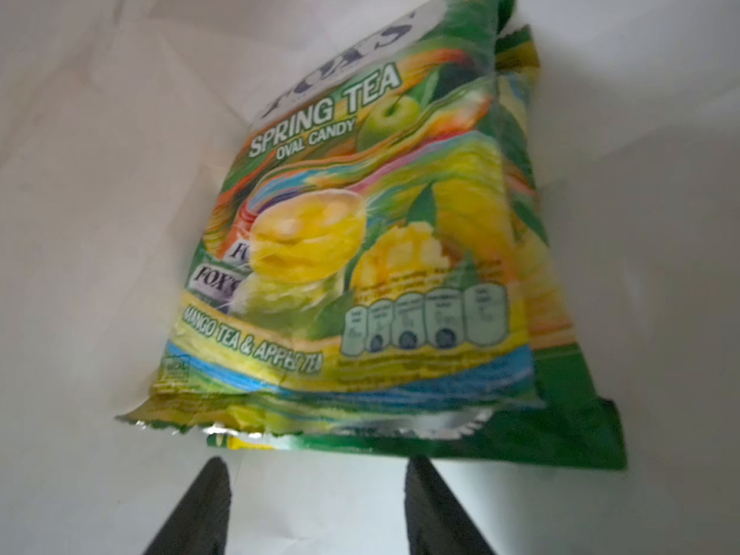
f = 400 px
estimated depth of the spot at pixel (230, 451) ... 15.6 centimeters
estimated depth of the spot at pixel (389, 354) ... 9.4 centimeters
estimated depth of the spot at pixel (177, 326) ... 14.1 centimeters
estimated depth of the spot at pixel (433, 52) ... 12.7 centimeters
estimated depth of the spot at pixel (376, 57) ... 14.2 centimeters
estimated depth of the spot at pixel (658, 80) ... 14.5 centimeters
